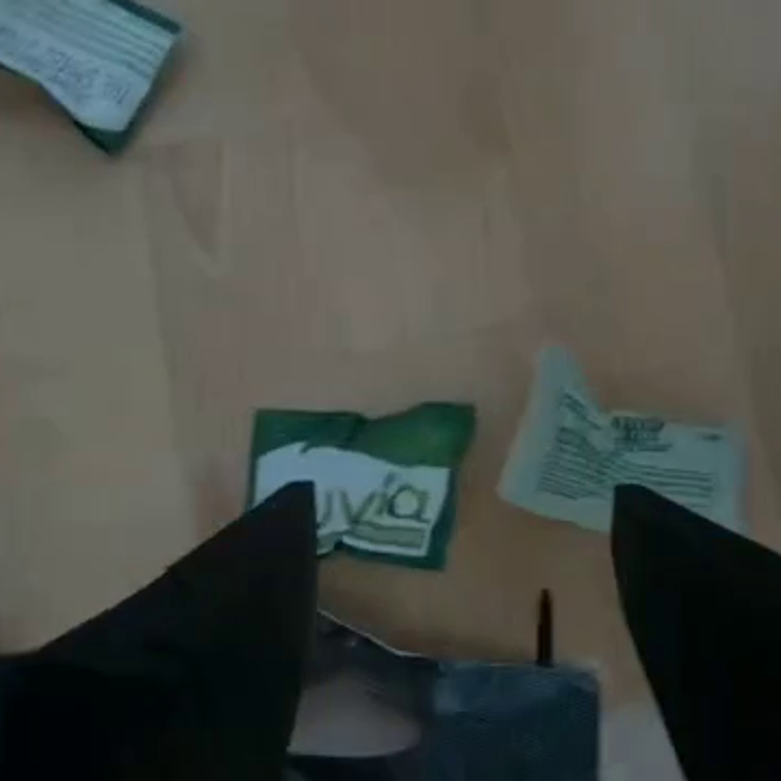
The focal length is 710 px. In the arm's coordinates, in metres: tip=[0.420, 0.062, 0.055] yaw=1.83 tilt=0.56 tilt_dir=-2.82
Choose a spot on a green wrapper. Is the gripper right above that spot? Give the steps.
Green wrapper: at (356, 510)
Where the gripper would land: (449, 520)
Offset right in the picture ≈ -0.021 m
Offset up in the picture ≈ 0.002 m
Picture right, in the arm's axes = (cos(yaw), sin(yaw)) = (cos(1.83), sin(1.83)) = (-0.256, 0.967)
Picture up, in the arm's axes = (-sin(yaw), cos(yaw)) = (-0.967, -0.256)
Move = offset right × picture right + offset up × picture up = -0.021 × (-0.256, 0.967) + 0.002 × (-0.967, -0.256) = (0.003, -0.021) m
Target = tip + move = (0.420, 0.062) + (0.003, -0.021) = (0.423, 0.041) m
Length of the move = √(0.003² + (-0.021)²) = 0.021 m
Lined up (within 0.02 m)? 0.021 ≥ 0.02, so no
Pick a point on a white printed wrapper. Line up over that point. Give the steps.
White printed wrapper: at (623, 454)
Where the gripper would land: (449, 520)
Offset right in the picture ≈ 0.039 m
Offset up in the picture ≈ 0.014 m
Picture right, in the arm's axes = (cos(yaw), sin(yaw)) = (cos(1.83), sin(1.83)) = (-0.256, 0.967)
Picture up, in the arm's axes = (-sin(yaw), cos(yaw)) = (-0.967, -0.256)
Move = offset right × picture right + offset up × picture up = 0.039 × (-0.256, 0.967) + 0.014 × (-0.967, -0.256) = (-0.024, 0.034) m
Target = tip + move = (0.420, 0.062) + (-0.024, 0.034) = (0.396, 0.096) m
Length of the move = √((-0.024)² + 0.034²) = 0.042 m
Lined up already (within 0.02 m)? 0.042 ≥ 0.02, so no
